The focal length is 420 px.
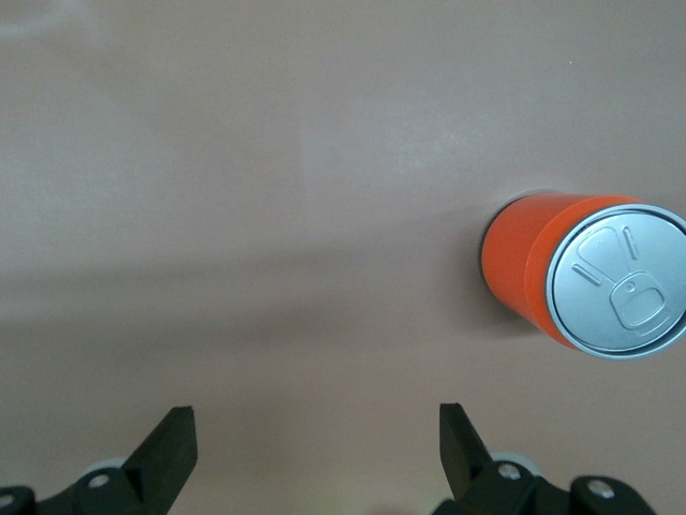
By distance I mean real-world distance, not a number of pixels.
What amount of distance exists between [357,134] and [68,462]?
73.4 centimetres

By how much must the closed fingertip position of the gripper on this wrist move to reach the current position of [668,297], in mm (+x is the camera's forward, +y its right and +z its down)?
(258, 342, -20)

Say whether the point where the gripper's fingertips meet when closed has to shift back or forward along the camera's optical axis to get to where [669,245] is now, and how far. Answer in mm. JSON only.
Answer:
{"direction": "forward", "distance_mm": 249}

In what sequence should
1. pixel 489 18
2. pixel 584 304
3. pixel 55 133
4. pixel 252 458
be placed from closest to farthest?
pixel 584 304
pixel 489 18
pixel 55 133
pixel 252 458

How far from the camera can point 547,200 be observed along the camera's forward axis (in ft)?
1.71

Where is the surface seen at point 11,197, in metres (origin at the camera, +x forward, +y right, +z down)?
(0.636, -0.518, -0.095)

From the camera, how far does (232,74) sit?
595mm

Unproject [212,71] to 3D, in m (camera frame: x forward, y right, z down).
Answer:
(0.595, -0.192, -0.271)

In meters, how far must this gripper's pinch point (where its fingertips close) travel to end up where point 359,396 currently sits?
0.53

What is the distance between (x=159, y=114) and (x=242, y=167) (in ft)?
0.48

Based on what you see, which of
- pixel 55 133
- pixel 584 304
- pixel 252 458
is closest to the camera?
pixel 584 304

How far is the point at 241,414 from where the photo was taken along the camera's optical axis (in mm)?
683

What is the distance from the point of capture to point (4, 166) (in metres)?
0.63

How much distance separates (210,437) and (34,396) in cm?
30.3

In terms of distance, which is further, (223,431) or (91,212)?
(223,431)

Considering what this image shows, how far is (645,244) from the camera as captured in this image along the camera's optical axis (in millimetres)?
413

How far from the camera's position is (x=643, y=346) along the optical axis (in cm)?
43.5

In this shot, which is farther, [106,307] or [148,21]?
[106,307]

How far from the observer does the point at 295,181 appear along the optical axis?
0.62 m

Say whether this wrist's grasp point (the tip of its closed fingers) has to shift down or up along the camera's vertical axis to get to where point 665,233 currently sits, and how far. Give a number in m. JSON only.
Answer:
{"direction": "up", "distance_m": 0.086}

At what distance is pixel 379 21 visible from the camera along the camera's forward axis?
0.58m

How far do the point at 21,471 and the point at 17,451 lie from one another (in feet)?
0.13

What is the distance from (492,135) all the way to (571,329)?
30.3cm

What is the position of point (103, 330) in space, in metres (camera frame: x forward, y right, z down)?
(0.666, -0.392, 0.116)

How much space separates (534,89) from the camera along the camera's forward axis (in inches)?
23.00

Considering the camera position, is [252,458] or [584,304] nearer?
[584,304]

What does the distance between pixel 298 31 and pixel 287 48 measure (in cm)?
2.8
